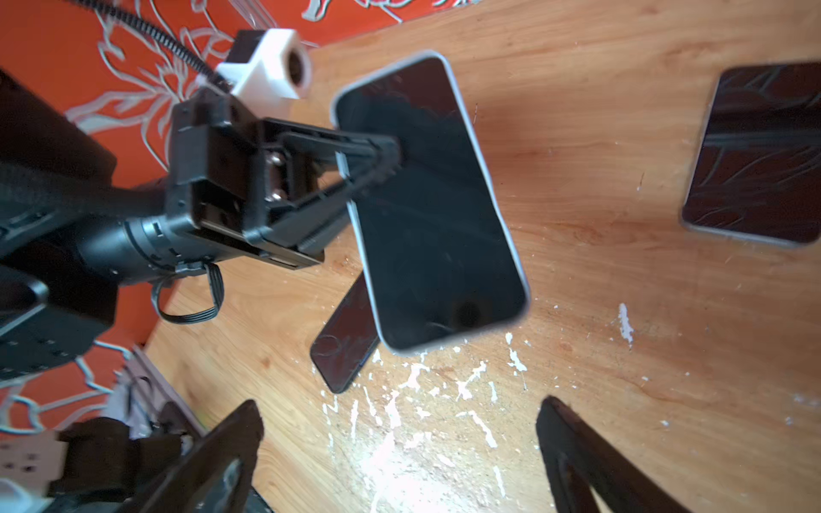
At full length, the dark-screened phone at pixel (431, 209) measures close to 14.8 centimeters.
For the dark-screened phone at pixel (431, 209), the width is 7.4 centimeters.
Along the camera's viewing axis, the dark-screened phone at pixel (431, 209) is 14.8 centimeters out.
